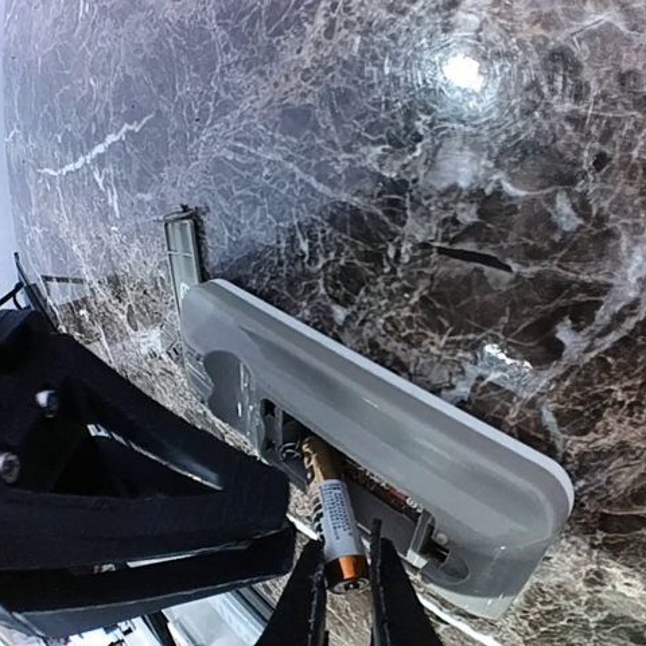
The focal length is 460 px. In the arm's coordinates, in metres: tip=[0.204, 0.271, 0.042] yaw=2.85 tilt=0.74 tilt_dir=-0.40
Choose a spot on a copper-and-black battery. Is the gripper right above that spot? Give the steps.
Copper-and-black battery: at (346, 568)
Spot straight below the gripper: (348, 557)
Gap right in the picture ≈ 0.004 m
Gap up in the picture ≈ 0.002 m
Picture right, in the arm's axes = (cos(yaw), sin(yaw)) = (cos(2.85), sin(2.85)) = (-0.958, 0.287)
Picture up, in the arm's axes = (-sin(yaw), cos(yaw)) = (-0.287, -0.958)
Move = gap right · picture right + gap up · picture up = 0.004 · (-0.958, 0.287) + 0.002 · (-0.287, -0.958) = (-0.004, -0.001) m
New position = tip + move = (0.204, 0.271) + (-0.004, -0.001) = (0.200, 0.270) m
Distance to move = √((-0.004)² + (-0.001)²) = 0.004 m
Lined up (within 0.02 m)? 0.004 < 0.02, so yes
